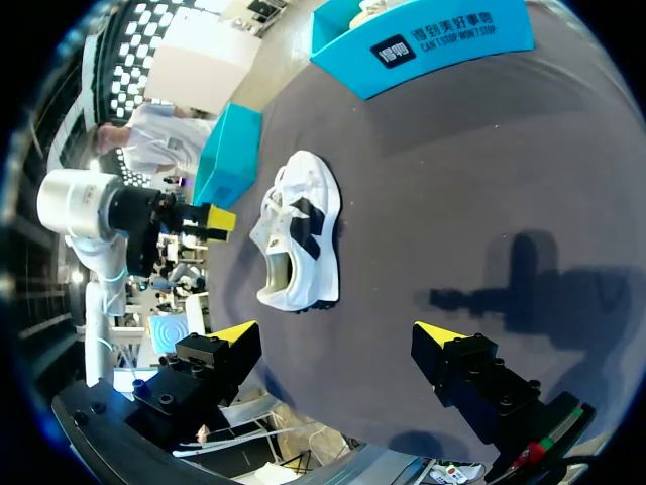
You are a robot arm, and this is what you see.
What distance separates the spot at pixel (239, 342) from the shoe at (300, 237), in mm? Format: JSON
Answer:
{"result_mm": 235}
For this image, determine the depth of the shoe at (300, 237). In mm, please. Format: JSON
Answer:
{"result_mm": 313}
What's the range from the camera to the spot at pixel (372, 233), in mm? Format: JSON
Answer:
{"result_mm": 312}
Quick check: how far is the spot at pixel (406, 146) from the spot at pixel (382, 411), in mm? Format: JSON
Answer:
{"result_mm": 426}
What is the distance between the camera and the spot at pixel (481, 207), in mm? Format: JSON
Answer:
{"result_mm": 207}
From the camera, how far is the spot at pixel (406, 146), in mm? Format: JSON
Answer:
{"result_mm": 277}
